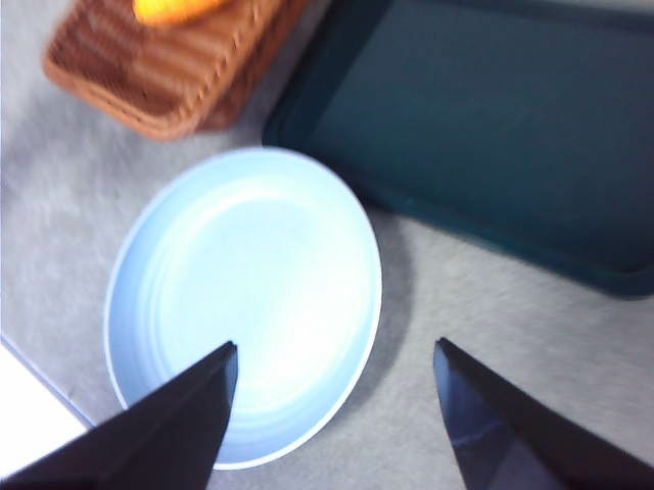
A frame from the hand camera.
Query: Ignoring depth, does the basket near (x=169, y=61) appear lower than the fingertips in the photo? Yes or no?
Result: no
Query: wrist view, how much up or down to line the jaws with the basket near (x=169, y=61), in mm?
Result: 74 millimeters up
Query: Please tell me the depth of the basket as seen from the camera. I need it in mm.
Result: about 391 millimeters
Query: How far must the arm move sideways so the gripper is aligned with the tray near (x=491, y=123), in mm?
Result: 93 millimeters to the right
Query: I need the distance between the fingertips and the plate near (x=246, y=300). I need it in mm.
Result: about 196 millimeters
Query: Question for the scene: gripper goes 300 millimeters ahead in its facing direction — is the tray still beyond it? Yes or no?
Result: no
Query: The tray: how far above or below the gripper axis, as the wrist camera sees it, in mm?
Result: 39 millimeters up
